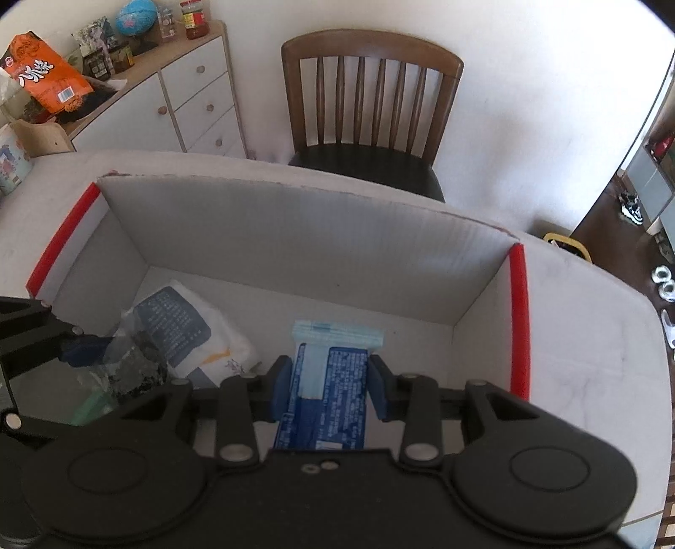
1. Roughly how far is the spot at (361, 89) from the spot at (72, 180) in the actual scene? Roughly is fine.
29 in
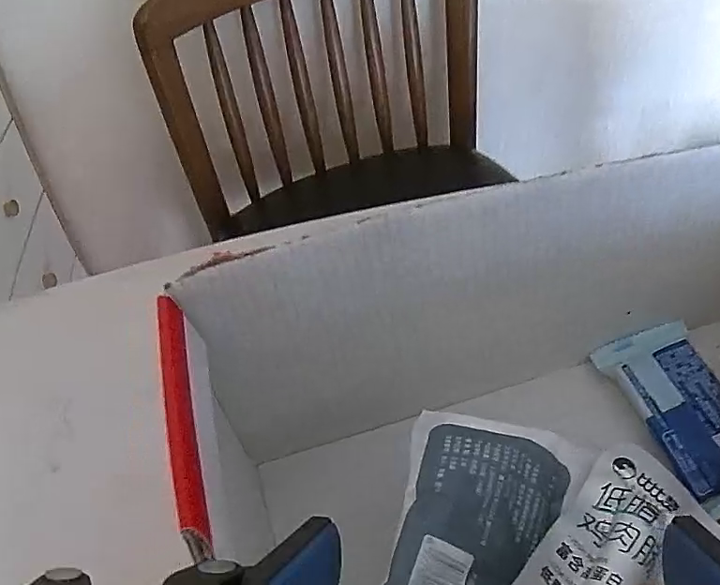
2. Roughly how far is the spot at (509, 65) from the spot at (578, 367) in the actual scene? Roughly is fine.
33 in
